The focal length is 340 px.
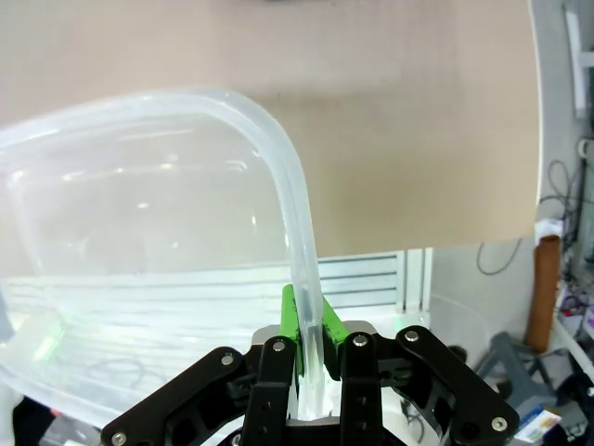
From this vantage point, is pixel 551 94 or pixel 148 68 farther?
pixel 551 94

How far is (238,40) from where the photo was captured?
0.289m

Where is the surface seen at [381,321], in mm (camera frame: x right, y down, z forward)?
(147, 160, 561)

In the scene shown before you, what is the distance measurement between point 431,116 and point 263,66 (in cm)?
17.2

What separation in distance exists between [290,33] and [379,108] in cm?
11.2

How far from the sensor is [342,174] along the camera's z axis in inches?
13.18

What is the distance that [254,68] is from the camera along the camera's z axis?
299 mm

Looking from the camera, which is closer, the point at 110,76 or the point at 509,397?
the point at 110,76

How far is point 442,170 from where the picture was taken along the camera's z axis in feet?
1.065

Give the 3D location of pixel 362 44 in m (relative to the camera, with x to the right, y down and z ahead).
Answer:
(0.061, -0.176, 0.283)

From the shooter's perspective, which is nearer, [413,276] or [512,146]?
[512,146]

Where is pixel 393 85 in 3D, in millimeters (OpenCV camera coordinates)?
(93, -138, 296)

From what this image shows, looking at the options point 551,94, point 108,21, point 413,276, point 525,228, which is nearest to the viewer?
point 108,21

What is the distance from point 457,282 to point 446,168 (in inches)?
45.90

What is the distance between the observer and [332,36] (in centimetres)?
28.2

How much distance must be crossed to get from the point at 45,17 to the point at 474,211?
22.77 inches

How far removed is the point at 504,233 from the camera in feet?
1.133

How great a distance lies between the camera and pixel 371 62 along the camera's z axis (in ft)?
0.949

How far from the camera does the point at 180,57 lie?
11.72 inches

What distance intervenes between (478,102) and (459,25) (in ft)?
0.268

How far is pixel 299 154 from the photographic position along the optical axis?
0.330 m

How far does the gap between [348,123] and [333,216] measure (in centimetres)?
9.8

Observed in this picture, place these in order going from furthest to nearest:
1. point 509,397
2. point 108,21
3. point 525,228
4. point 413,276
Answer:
point 509,397 > point 413,276 > point 525,228 > point 108,21
